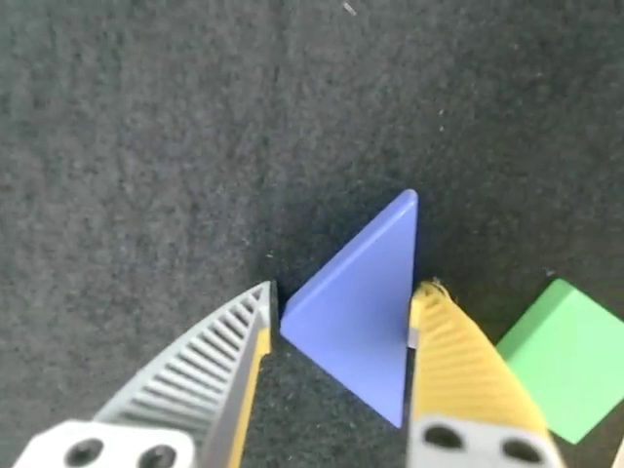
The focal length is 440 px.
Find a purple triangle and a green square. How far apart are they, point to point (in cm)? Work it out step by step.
Purple triangle: pixel (356, 312), depth ≈ 11.1 cm
Green square: pixel (571, 356), depth ≈ 11.2 cm
Difference across the image ≈ 5.5 cm
Depth difference = 11.2 − 11.1 = 0.1 cm
Straight-line distance = √(difference across the image² + depth difference²) = √(5.5² + 0.1²) = 5.5 cm
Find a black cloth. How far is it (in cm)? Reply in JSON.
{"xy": [146, 146], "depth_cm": 10.1}
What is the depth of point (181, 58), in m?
0.10
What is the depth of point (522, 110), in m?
0.10
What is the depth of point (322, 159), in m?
0.10
